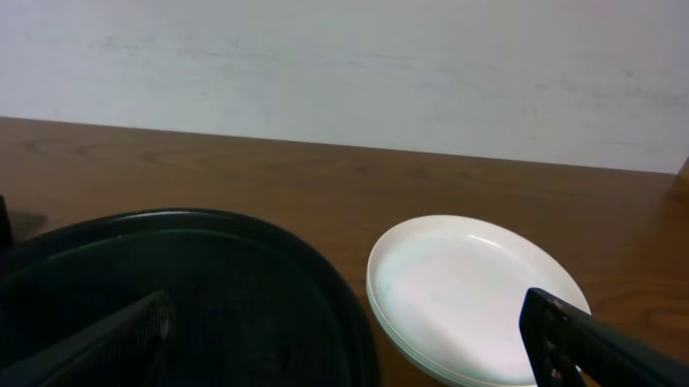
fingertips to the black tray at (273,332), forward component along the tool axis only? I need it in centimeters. 13.4
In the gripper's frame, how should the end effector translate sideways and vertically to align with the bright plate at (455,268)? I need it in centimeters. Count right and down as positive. (11.3, 14.3)
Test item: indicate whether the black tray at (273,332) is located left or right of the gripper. left
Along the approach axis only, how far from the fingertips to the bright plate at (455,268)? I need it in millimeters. 215
